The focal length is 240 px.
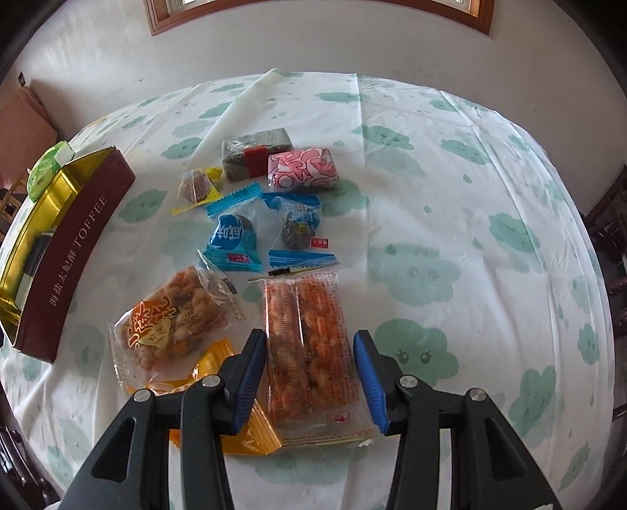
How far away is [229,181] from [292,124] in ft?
0.358

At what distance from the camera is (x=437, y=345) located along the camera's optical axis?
125 mm

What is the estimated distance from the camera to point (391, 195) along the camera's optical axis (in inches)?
7.07

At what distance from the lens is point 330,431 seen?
97 millimetres

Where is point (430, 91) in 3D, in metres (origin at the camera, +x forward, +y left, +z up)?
(0.314, -0.225, 0.334)

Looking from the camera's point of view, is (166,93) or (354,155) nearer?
(354,155)

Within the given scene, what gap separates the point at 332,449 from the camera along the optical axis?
0.334 ft

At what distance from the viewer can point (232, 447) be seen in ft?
0.288

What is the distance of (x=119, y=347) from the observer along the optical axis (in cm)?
11.5

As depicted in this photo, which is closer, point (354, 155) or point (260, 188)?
point (260, 188)

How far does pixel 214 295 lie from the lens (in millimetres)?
129

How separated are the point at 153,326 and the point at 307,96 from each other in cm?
33.3

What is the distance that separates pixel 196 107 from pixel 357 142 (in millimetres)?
281

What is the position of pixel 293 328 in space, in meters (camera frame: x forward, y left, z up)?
(0.113, 0.008, -0.027)

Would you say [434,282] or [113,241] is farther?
[113,241]

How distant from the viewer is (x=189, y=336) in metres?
0.116

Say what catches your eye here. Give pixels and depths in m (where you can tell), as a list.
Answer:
- brittle bag (173, 326): 0.116 m
- cloud-print cloth (451, 235): 0.161 m
- pink block (302, 171): 0.161 m
- orange packet (243, 432)
- small yellow-wrapped sweet (198, 186): 0.164 m
- grey block (255, 151): 0.171 m

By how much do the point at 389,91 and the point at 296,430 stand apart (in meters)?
0.439
